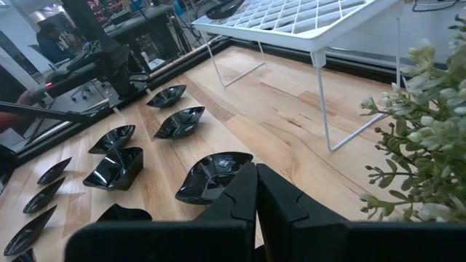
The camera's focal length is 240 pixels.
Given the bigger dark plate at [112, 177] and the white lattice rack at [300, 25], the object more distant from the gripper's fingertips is the bigger dark plate.
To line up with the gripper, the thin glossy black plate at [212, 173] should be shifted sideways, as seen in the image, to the right.
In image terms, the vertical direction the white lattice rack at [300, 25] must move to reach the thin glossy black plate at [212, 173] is down.
